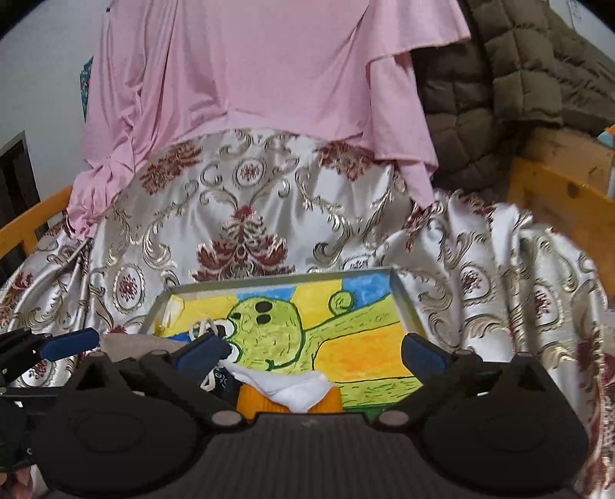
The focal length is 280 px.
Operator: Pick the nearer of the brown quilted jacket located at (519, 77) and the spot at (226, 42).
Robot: Going with the brown quilted jacket located at (519, 77).
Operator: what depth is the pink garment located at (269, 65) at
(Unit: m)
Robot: I'd say 0.682 m.
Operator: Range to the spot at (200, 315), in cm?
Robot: Its depth is about 39.2 cm.
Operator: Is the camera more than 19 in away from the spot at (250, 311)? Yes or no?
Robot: No.
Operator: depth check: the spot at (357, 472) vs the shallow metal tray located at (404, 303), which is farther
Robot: The shallow metal tray located at (404, 303) is the more distant one.
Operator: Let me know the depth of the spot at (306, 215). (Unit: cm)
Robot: About 44.5 cm from the camera.
